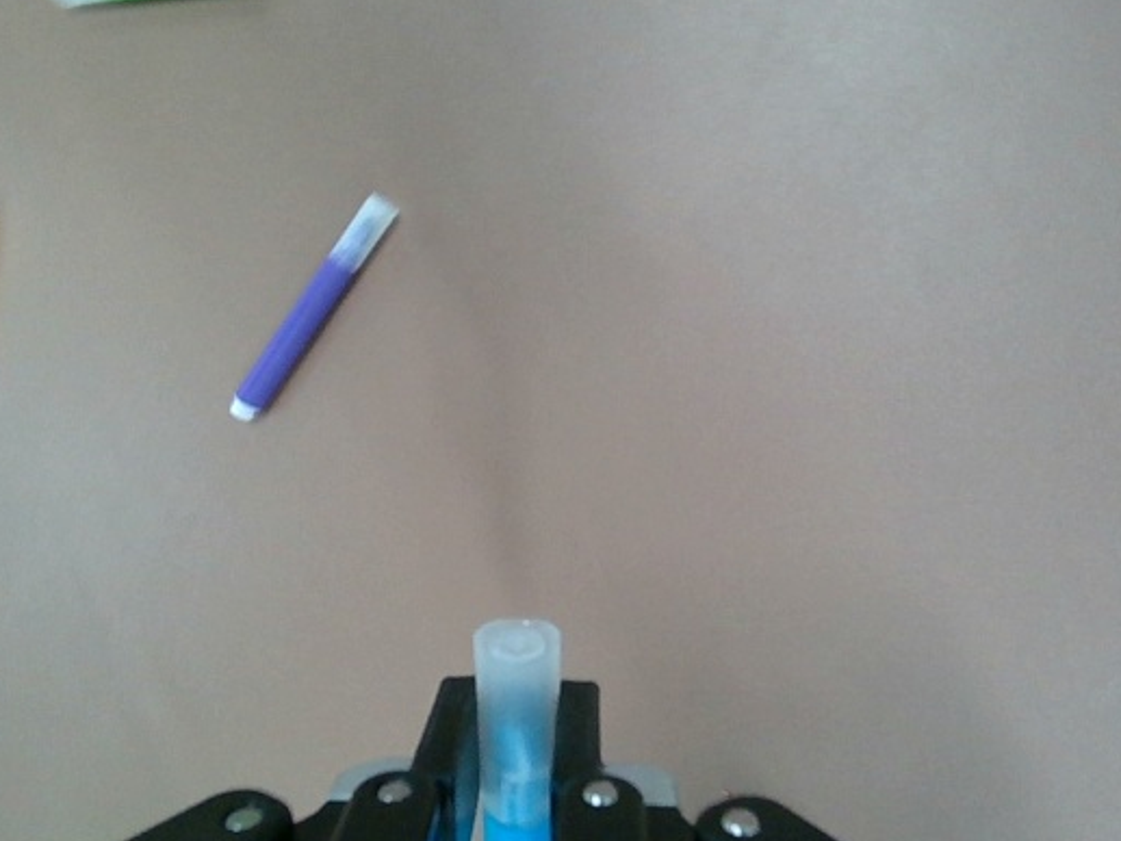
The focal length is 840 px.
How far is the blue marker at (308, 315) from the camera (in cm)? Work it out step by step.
Real span ≈ 13.8 cm
Edge pixels: (239, 420), (386, 200)
Span in the image = sqrt((386 - 239)^2 + (420 - 200)^2) = 265 px
Depth = focal length * real span / span in the image = 840 * 13.8 / 265 = 43.7 cm
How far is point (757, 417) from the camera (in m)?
0.35
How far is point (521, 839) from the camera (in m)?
0.15
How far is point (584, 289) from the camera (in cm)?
37.3
